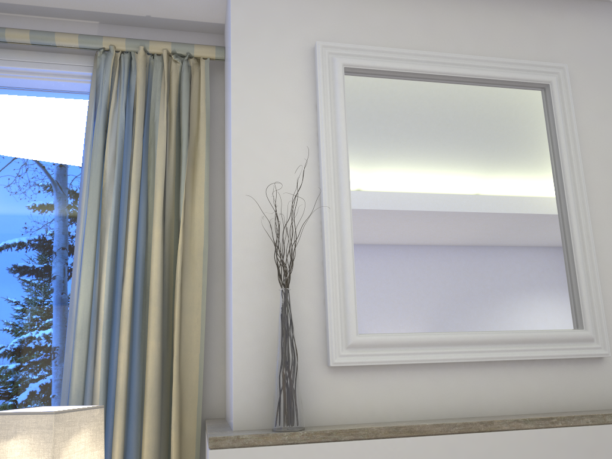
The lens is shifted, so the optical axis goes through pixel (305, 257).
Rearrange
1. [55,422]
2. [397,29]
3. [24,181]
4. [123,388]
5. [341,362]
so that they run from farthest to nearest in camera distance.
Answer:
1. [24,181]
2. [397,29]
3. [123,388]
4. [341,362]
5. [55,422]

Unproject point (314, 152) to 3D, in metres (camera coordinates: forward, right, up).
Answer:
(1.51, 0.02, 0.30)

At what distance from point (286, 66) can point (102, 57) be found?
679mm

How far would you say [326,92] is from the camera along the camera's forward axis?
5.02ft

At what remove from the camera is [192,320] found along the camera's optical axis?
1.66 m

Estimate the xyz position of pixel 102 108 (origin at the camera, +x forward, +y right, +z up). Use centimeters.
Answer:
(173, -67, 49)

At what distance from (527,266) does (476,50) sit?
0.71 m

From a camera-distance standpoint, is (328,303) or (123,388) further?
(123,388)

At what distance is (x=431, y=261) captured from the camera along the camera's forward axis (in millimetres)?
1505

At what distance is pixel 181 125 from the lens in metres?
1.77

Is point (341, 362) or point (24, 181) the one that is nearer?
point (341, 362)

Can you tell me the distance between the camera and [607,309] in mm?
1597

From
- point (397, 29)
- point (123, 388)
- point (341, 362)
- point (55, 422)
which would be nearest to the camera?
point (55, 422)

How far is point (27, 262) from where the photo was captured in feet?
5.70

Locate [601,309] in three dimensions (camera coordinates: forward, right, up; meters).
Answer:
(1.56, 0.87, -0.15)

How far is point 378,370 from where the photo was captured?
4.65 ft

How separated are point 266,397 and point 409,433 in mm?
365

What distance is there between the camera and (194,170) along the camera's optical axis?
177 cm

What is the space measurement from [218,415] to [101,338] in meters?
0.43

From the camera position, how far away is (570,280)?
1.58 m

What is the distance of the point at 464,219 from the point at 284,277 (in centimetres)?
58

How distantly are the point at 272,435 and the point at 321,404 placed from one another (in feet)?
0.60

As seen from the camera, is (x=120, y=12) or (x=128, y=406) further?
(x=120, y=12)
